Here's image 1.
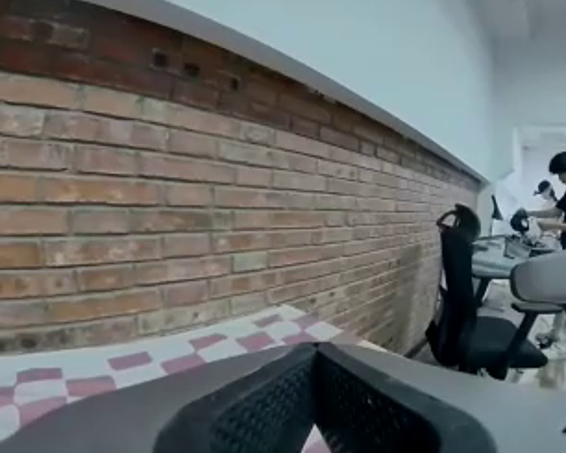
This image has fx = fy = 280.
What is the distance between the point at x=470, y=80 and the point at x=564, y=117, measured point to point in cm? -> Estimated: 136.1 cm.
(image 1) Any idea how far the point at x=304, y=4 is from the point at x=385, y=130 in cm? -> It comes to 70.5 cm.
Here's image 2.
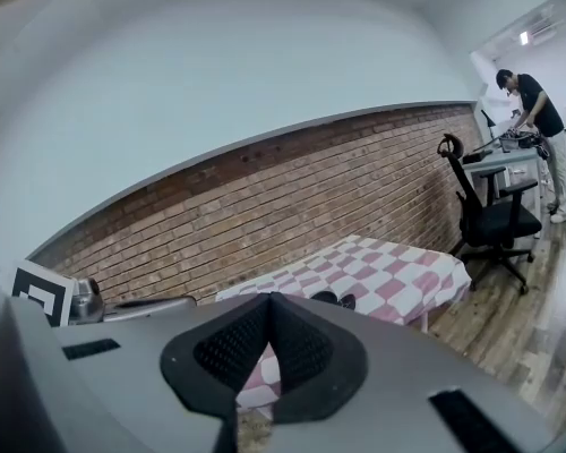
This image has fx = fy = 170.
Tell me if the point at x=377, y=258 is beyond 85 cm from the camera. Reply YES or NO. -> NO.
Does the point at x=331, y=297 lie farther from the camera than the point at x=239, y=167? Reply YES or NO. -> NO.
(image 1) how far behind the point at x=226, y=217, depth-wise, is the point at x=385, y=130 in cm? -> The point at x=385, y=130 sits 44.2 cm further back.
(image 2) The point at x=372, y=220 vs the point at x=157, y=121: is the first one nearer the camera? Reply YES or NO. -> NO.
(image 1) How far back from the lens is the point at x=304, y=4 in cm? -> About 58.2 cm from the camera.
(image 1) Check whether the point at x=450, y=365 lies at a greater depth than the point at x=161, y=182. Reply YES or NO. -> YES.
